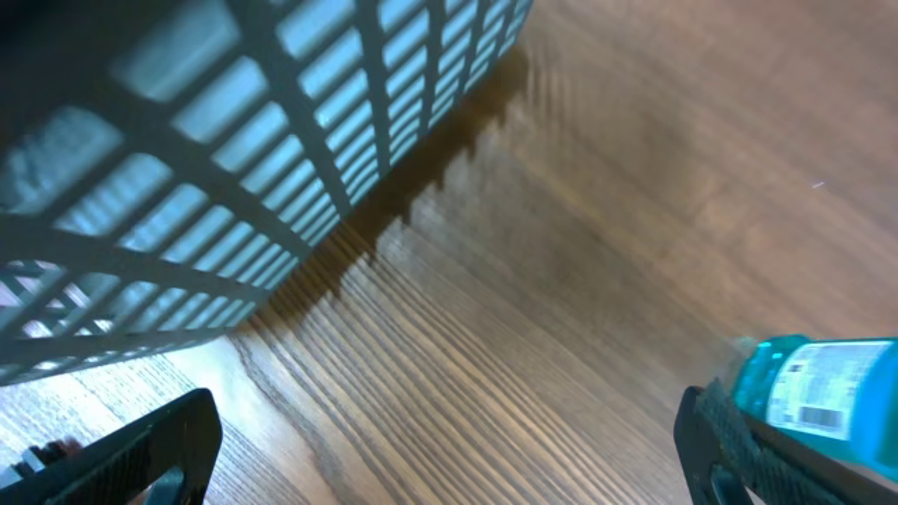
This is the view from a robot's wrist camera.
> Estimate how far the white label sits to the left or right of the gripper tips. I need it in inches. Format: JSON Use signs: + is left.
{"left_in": -8.2}
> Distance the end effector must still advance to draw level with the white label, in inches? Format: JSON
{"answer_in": 4.9}
